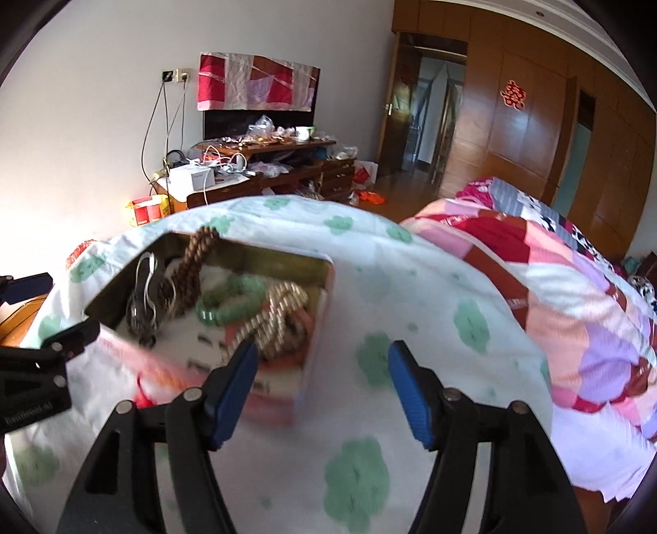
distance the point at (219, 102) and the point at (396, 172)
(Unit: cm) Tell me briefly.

Looks like 313.4 cm.

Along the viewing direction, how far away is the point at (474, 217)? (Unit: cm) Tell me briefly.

Depth: 66.2 cm.

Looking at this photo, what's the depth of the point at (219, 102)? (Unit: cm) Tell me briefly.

Looks like 105.4 cm.

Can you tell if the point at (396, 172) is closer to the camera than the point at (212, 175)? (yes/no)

no

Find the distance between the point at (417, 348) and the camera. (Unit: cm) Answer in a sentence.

That's 21.7 cm.

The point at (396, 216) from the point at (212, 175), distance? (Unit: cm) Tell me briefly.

Best guess: 161.5 cm.

